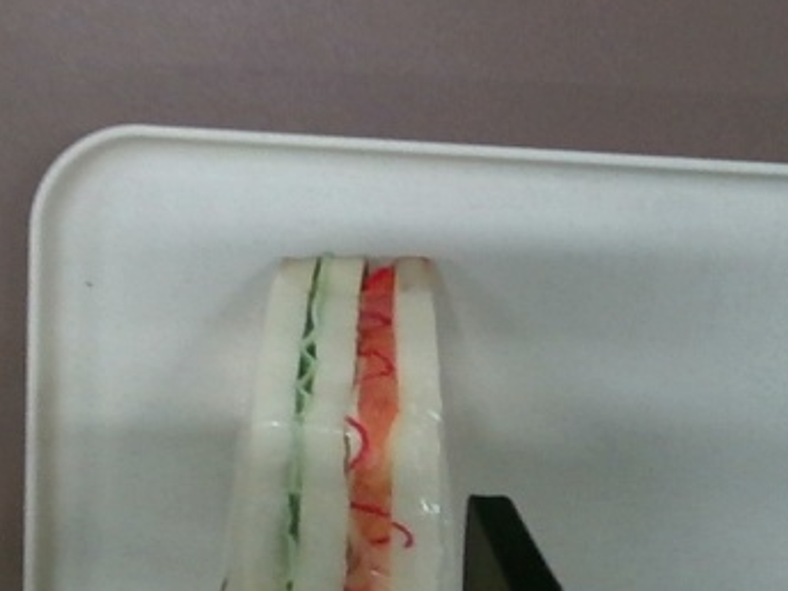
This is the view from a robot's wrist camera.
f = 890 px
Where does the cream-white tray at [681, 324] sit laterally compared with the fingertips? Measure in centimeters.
About 13.8cm to the right, I think.

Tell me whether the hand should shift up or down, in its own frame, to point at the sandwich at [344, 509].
It's down.

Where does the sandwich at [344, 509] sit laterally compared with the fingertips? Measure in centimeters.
About 3.0cm to the right, I think.

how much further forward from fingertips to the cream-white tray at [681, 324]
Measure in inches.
Around 4.4in to go.

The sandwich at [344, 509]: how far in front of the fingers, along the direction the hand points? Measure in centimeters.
5.8cm along the approach axis.

